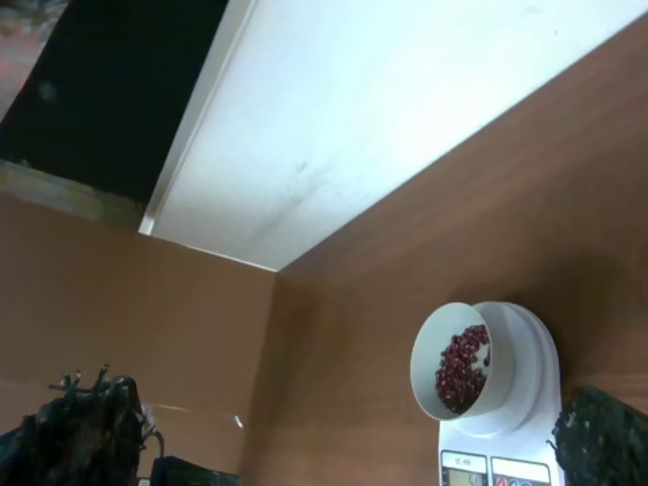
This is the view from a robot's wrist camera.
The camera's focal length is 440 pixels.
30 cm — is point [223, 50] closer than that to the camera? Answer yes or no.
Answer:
no
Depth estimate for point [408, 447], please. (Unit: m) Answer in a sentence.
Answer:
Point [408, 447] has a depth from the camera of 0.572 m.
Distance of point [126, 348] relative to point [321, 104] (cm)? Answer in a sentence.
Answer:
Between point [321, 104] and point [126, 348], the distance is 76.1 cm.
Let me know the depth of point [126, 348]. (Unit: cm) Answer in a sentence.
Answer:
Seen from the camera, point [126, 348] lies at a depth of 106.5 cm.
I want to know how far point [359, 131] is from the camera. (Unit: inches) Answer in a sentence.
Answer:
The distance from the camera to point [359, 131] is 27.9 in.
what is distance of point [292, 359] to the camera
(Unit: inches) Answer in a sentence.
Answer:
The camera sees point [292, 359] at a depth of 39.4 in.
